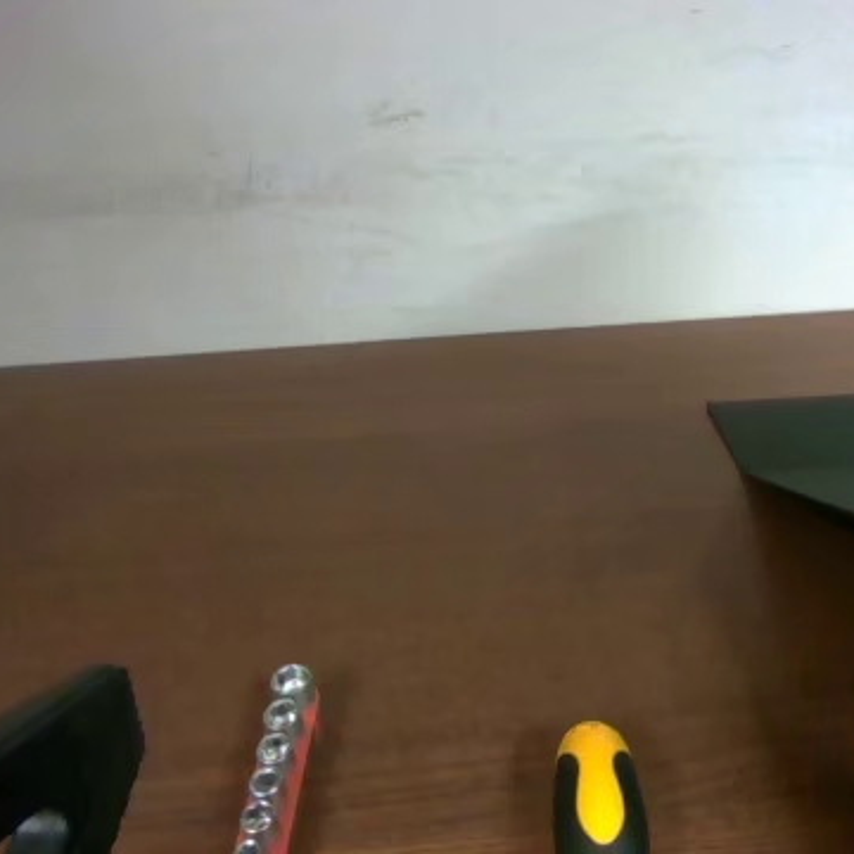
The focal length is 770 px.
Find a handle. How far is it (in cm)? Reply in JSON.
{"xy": [596, 795], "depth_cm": 23.4}
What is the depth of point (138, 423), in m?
0.509
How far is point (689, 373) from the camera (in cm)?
54.1
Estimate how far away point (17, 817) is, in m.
0.073
